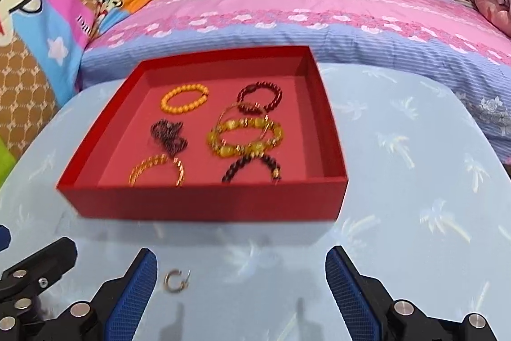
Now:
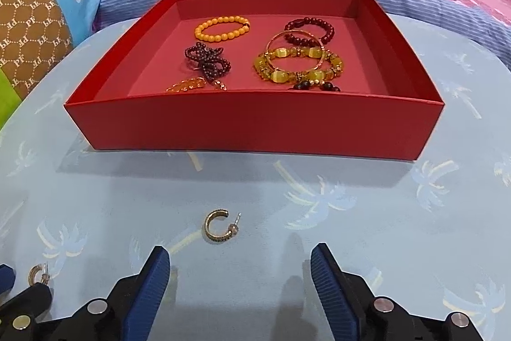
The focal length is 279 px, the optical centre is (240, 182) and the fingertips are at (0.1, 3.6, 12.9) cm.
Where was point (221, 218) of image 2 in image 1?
[176, 276]
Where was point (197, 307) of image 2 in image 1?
out of view
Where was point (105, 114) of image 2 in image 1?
[86, 195]
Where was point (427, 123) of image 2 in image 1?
[337, 194]
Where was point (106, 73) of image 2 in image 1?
[84, 157]
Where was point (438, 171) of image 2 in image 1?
[358, 227]
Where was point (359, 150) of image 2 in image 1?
[283, 217]
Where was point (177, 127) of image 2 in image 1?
[141, 207]
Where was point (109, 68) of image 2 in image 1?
[87, 152]
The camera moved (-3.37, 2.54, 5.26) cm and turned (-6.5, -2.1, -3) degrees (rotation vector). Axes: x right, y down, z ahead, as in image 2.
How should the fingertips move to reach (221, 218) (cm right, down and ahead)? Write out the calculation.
Match in image 1: (176, 276)
Lens distortion: too large to triangulate
Depth by eye ≈ 15.6 cm
Right of the camera = (x - centre x) · depth / focal length = (221 - 240) · 15.6 / 279 = -1.1 cm
Down from the camera = (y - centre y) · depth / focal length = (218 - 182) · 15.6 / 279 = 2.0 cm
From the fingertips = (right, down, depth) - fingertips = (-1.1, 2.0, 15.6) - (0.1, 3.6, 12.9) = (-1.2, -1.6, 2.7) cm
If I closed now, would that point be between the fingertips? no
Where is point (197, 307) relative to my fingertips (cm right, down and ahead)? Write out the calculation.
Match in image 1: out of view, so can't triangulate
Depth by eye ≈ 13.0 cm
Right of the camera ≈ -2.2 cm
Down from the camera ≈ 6.3 cm
From the fingertips = (right, down, depth) - fingertips = (-2.2, 6.3, 13.0) - (0.1, 3.6, 12.9) = (-2.3, 2.7, 0.1) cm
If I closed now, would that point be between the fingertips? no
